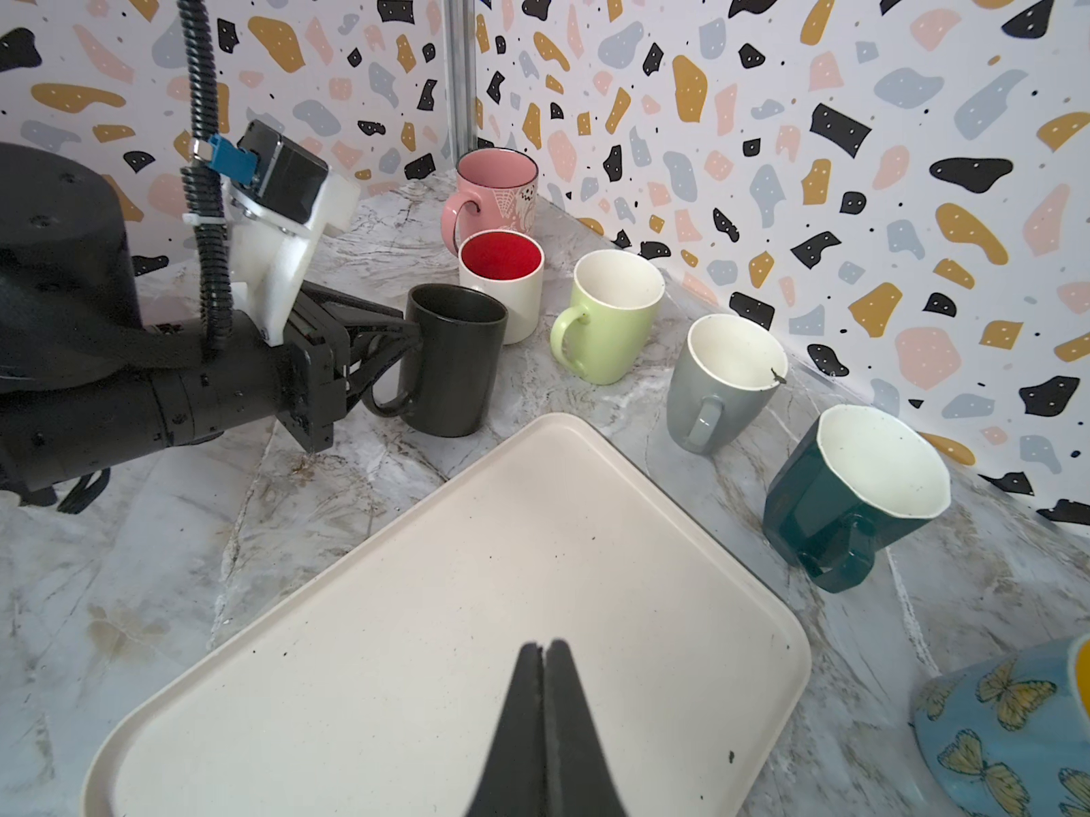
A vertical line sweeps across the photo from left to right. Which does it reach last, the butterfly mug at x=1069, y=727 or the grey mug at x=729, y=398?
Answer: the butterfly mug
To touch the grey mug at x=729, y=398 and then the butterfly mug at x=1069, y=727, should the gripper travel to the left or right?
Answer: right
From the camera's view, which side of the black mug at x=447, y=367 should I push, right or left, to slide it away from the teal mug at x=829, y=532?
Answer: right
If this picture were rotated 90 degrees counterclockwise, which of the butterfly mug at x=1069, y=727 or the teal mug at x=829, y=532 would be further left?
Answer: the teal mug
If the arm reached for the image centre instead of the tray at x=338, y=713, which way would it need to shift to reach the tray at x=338, y=713, right or left?
Answer: left
If the picture were flipped upside down, would the butterfly mug at x=1069, y=727 be below the black mug at x=447, y=367?
Answer: no
